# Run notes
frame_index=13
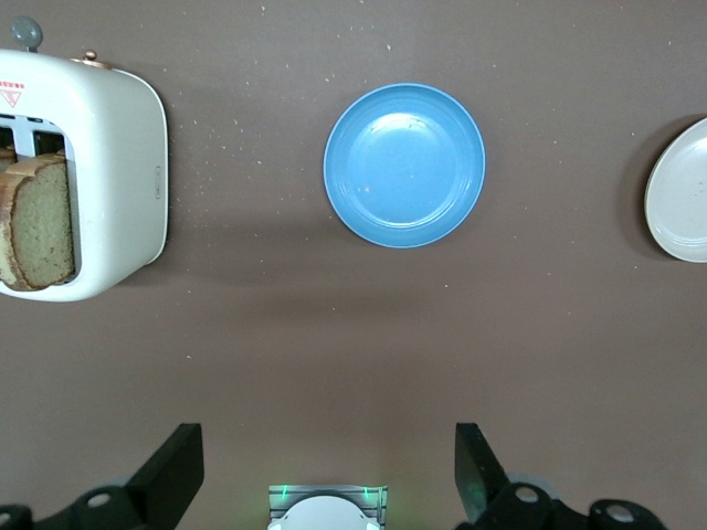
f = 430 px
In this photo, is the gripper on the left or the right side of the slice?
right
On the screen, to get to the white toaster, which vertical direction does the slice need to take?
up
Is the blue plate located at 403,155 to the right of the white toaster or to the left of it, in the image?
right
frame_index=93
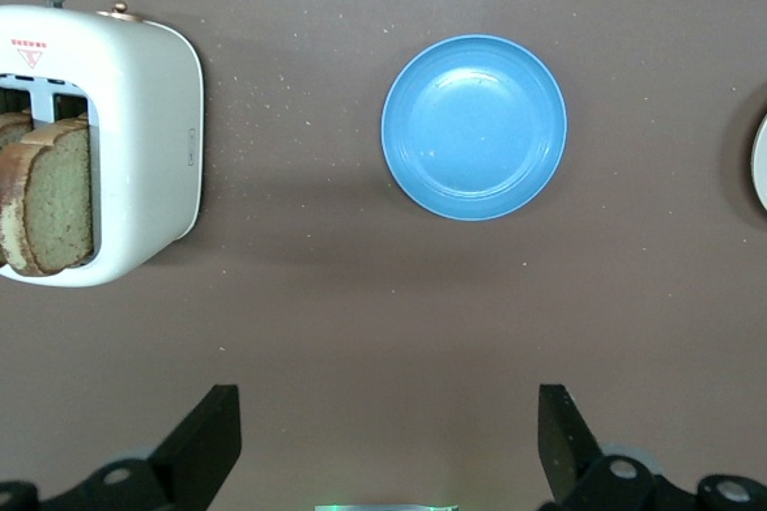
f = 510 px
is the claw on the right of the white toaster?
yes
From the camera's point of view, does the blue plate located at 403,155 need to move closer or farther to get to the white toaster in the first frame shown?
closer
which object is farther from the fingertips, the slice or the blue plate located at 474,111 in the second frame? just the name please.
the blue plate
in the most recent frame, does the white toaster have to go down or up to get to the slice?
down
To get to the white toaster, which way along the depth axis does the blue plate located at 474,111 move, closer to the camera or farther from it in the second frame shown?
closer
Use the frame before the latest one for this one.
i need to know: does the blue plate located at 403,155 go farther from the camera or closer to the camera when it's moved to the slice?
closer
